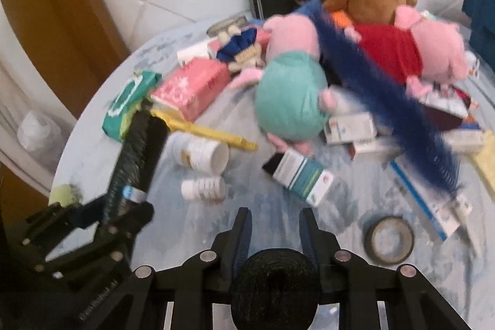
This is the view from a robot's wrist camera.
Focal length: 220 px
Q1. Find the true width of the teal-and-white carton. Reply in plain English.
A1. 4.1 cm

